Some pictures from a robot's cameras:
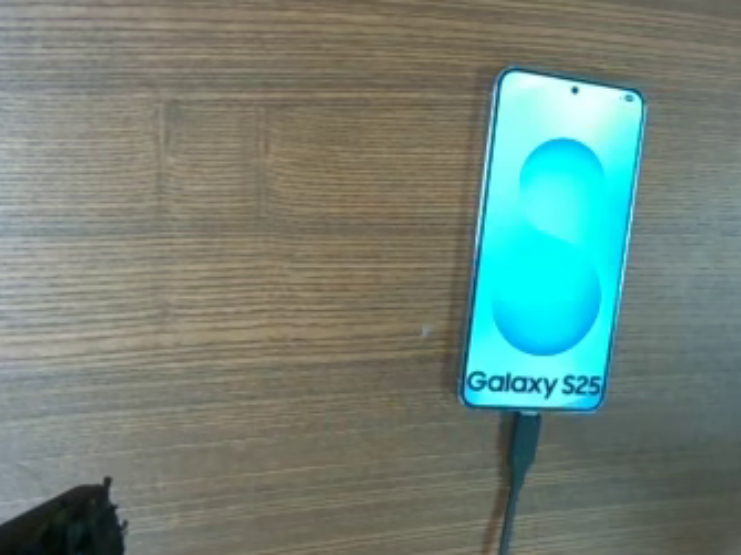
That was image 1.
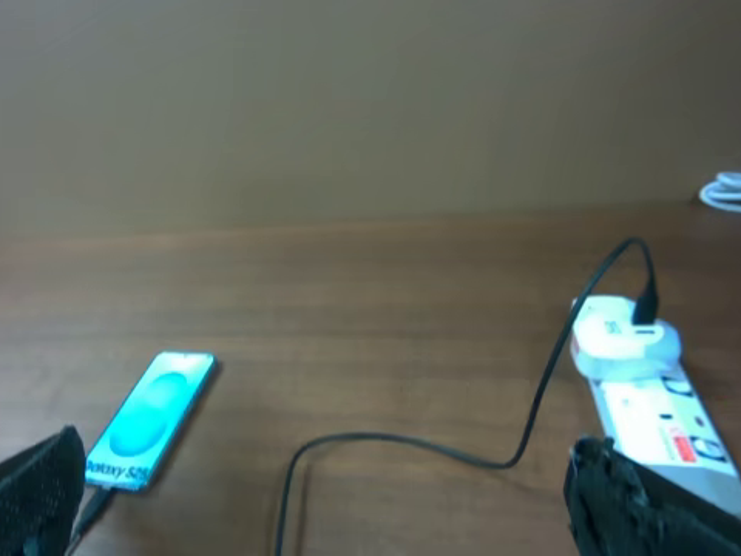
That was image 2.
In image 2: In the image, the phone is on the left.
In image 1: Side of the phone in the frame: right.
